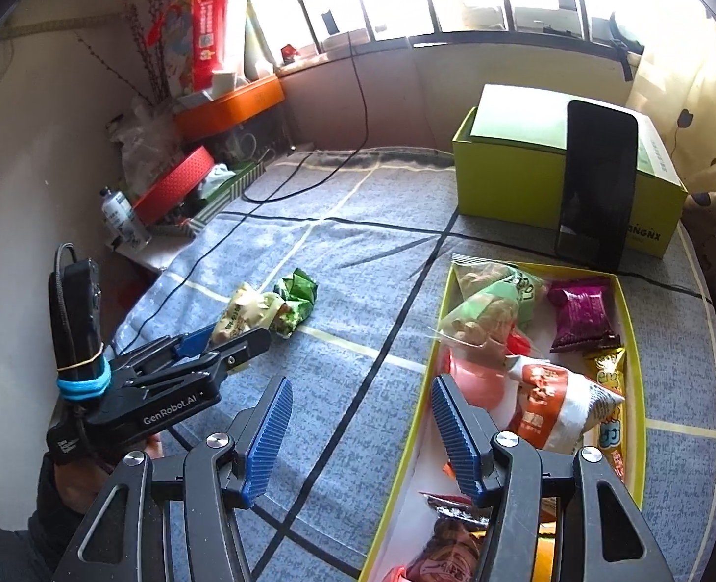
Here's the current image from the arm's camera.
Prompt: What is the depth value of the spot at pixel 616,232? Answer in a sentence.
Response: The spot at pixel 616,232 sits about 20.9 centimeters away.

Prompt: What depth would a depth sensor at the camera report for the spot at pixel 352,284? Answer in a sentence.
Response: That's 30.4 centimeters.

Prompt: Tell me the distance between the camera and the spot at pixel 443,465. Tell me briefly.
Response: Looks like 16.6 centimeters.

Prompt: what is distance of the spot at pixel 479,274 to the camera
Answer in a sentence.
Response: Its depth is about 21.3 centimeters.

